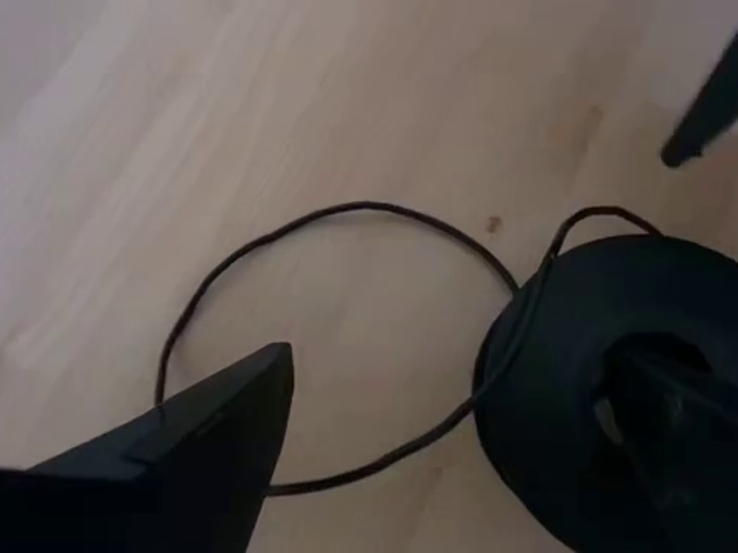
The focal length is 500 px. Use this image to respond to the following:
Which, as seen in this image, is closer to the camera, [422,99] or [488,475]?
[488,475]

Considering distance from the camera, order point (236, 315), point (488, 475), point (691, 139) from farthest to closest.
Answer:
point (236, 315)
point (488, 475)
point (691, 139)

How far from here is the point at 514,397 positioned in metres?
0.10

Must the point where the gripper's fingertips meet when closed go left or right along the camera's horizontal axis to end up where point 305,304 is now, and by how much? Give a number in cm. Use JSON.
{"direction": "left", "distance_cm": 3.7}

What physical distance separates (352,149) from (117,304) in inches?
3.36

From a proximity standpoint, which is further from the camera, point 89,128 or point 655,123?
point 89,128

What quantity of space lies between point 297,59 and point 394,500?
0.14m

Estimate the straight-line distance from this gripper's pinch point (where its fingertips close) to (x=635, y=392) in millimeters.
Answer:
37

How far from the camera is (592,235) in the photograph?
140 mm

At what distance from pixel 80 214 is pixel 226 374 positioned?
106mm

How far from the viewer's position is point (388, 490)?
0.13 m

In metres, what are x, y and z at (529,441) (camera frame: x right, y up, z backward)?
(0.034, -0.035, -0.101)

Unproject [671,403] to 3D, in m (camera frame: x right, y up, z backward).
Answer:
(0.051, -0.021, -0.080)

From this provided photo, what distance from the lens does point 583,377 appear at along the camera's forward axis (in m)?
0.10

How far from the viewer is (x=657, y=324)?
97 mm

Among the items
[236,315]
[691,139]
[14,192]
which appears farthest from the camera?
[14,192]

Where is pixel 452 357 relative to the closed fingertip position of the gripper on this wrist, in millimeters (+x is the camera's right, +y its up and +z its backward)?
(5, -2, -28)

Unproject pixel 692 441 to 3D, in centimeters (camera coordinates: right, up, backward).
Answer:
(5.2, -2.7, -7.5)

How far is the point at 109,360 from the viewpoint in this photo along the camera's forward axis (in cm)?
15.0

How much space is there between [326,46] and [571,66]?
8.1cm

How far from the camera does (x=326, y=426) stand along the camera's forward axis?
136 mm

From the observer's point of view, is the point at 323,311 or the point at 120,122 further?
the point at 120,122

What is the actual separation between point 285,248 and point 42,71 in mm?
113

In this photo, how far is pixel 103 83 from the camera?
0.580 feet

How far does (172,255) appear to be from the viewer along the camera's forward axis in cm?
15.6

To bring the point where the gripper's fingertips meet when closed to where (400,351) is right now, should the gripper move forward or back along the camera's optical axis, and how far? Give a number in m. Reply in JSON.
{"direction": "forward", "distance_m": 0.031}

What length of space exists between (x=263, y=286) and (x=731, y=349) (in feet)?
0.39
